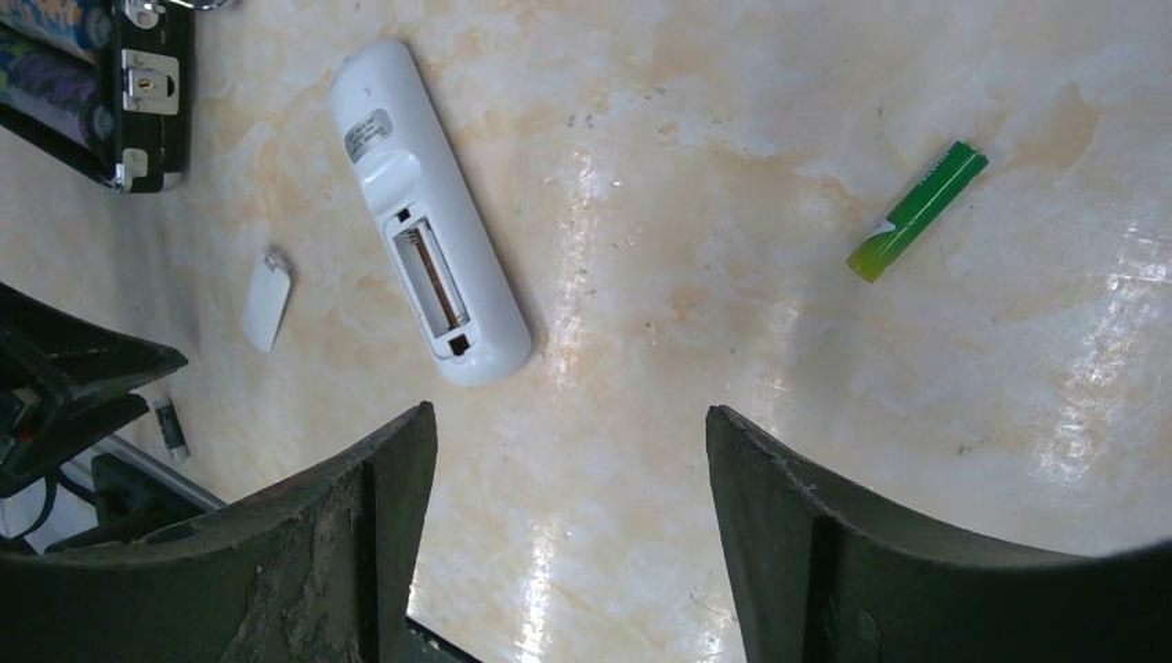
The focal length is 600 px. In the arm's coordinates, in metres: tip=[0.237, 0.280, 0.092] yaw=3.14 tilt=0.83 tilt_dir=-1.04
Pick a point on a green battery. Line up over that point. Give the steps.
Green battery: at (918, 210)
Where the gripper would land: (679, 358)
Error right in the picture ~ 0.072 m
Error up in the picture ~ 0.052 m
Picture right, in the arm's axes = (cos(yaw), sin(yaw)) = (cos(3.14), sin(3.14)) = (-1.000, 0.002)
Picture up, in the arm's axes = (-sin(yaw), cos(yaw)) = (-0.002, -1.000)
Move = error right * picture right + error up * picture up = 0.072 * (-1.000, 0.002) + 0.052 * (-0.002, -1.000) = (-0.072, -0.052) m
Target = tip + move = (0.237, 0.280) + (-0.072, -0.052) = (0.165, 0.228) m
Length of the move = sqrt((-0.072)**2 + (-0.052)**2) = 0.089 m
Lined up to begin with (within 0.02 m)? 0.089 >= 0.02, so no
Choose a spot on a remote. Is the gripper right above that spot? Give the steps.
Remote: at (429, 212)
Where the gripper would land: (679, 358)
Error right in the picture ~ -0.096 m
Error up in the picture ~ 0.052 m
Picture right, in the arm's axes = (cos(yaw), sin(yaw)) = (cos(3.14), sin(3.14)) = (-1.000, 0.002)
Picture up, in the arm's axes = (-sin(yaw), cos(yaw)) = (-0.002, -1.000)
Move = error right * picture right + error up * picture up = -0.096 * (-1.000, 0.002) + 0.052 * (-0.002, -1.000) = (0.096, -0.052) m
Target = tip + move = (0.237, 0.280) + (0.096, -0.052) = (0.333, 0.228) m
Length of the move = sqrt(0.096**2 + (-0.052)**2) = 0.109 m
Lined up (within 0.02 m)? 0.109 >= 0.02, so no
